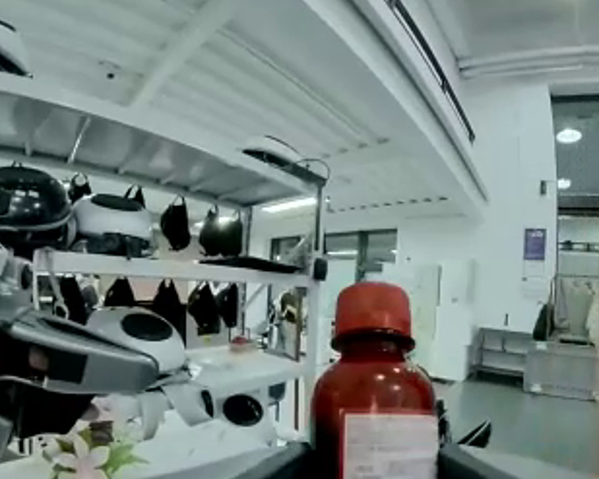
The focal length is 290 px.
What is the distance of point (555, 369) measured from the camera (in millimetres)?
2422

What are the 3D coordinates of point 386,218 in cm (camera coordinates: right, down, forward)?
(154.4, -41.8, 519.4)

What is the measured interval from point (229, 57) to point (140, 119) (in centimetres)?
164.5

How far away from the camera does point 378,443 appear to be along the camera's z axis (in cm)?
6.7

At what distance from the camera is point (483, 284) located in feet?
12.11

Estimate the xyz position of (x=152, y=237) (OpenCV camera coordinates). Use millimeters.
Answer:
(-530, -20, 1067)

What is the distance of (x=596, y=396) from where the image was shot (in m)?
1.97

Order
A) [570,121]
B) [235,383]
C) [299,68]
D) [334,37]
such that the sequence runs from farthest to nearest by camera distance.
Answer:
1. [570,121]
2. [299,68]
3. [334,37]
4. [235,383]

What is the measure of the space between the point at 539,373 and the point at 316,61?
393.0cm

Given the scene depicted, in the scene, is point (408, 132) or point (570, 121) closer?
point (408, 132)

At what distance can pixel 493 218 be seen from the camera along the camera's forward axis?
12.555 ft

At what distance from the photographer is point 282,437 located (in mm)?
1234

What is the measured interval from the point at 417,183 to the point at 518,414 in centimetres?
331.3

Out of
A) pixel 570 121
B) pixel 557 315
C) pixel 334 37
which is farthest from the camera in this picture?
pixel 570 121

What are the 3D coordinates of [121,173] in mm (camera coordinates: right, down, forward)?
(-859, -336, 1406)

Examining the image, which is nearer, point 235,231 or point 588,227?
point 235,231

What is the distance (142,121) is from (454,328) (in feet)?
12.95

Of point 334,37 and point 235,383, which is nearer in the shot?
point 235,383

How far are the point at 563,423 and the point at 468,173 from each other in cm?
302.9

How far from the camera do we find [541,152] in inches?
137.42

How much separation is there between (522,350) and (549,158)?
289.2 centimetres

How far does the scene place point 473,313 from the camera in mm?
3549

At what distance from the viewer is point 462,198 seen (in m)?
3.40
